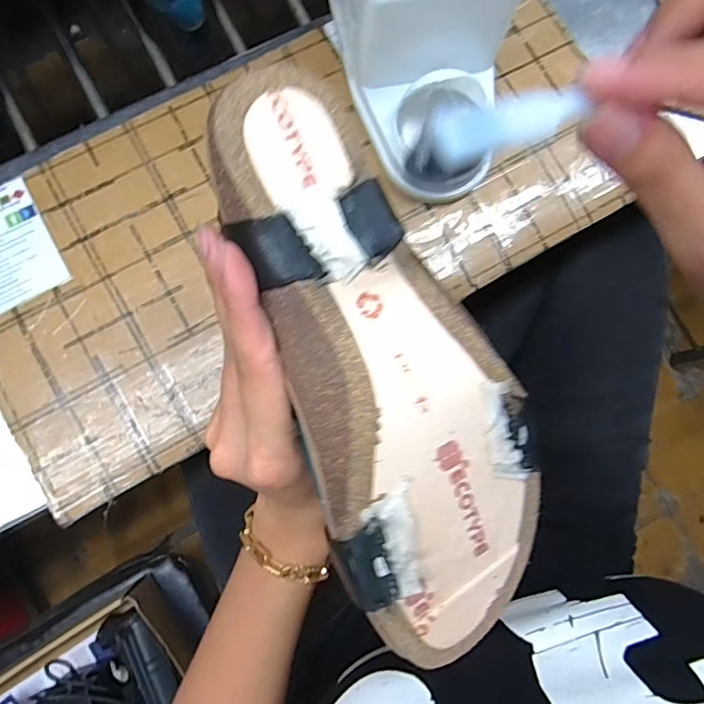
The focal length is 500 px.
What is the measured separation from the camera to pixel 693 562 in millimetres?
1155

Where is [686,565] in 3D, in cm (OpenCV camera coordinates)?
(78.1, 49.9, 115.7)

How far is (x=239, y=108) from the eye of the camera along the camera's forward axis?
0.573 ft

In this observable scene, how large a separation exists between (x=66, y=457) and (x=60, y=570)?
931 millimetres

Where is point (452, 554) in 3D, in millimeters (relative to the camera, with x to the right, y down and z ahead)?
(37, 74, 181)

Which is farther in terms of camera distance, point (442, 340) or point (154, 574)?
point (154, 574)

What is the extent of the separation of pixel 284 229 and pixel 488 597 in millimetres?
161

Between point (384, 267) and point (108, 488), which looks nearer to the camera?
point (384, 267)

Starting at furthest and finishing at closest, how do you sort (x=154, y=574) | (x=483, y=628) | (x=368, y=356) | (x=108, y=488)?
(x=154, y=574) → (x=108, y=488) → (x=483, y=628) → (x=368, y=356)

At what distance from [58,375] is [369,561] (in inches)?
10.80

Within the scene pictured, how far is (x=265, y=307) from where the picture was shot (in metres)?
0.19

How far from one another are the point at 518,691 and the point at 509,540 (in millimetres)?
62

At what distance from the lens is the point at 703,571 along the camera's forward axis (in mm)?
1149

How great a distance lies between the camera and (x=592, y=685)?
194mm

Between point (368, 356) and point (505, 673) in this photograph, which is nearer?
point (368, 356)

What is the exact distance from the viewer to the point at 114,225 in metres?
0.35

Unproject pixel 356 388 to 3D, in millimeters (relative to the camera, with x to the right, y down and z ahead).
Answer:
(1, 13, 171)

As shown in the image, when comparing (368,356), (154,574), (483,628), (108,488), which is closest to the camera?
(368,356)

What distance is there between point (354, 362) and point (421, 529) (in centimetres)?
6.2

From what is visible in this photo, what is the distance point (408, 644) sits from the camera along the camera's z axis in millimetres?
180

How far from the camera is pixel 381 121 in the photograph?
341 millimetres

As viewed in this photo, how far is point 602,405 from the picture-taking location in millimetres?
477

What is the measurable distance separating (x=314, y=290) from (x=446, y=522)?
96 mm
